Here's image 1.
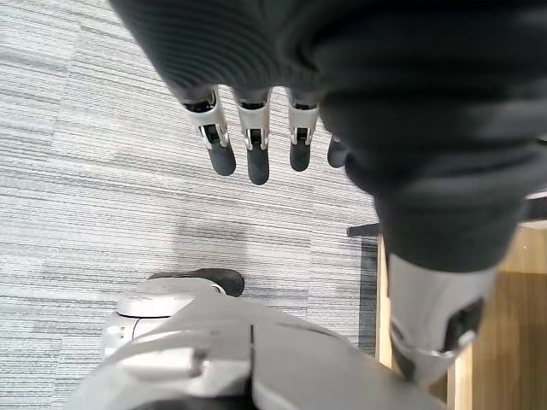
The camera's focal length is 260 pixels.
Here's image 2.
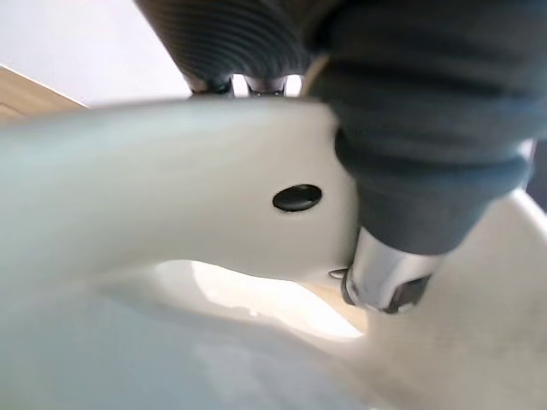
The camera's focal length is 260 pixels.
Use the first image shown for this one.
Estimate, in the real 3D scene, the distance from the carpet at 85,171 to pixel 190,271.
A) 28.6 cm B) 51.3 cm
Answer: A) 28.6 cm
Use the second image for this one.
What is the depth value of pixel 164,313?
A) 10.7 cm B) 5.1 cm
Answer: A) 10.7 cm
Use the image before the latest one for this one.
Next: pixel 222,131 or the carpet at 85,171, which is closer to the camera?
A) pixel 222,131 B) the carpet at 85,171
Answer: A) pixel 222,131
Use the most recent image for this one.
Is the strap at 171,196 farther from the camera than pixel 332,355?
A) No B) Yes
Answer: A) No
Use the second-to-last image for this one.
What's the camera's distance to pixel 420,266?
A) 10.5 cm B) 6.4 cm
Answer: B) 6.4 cm
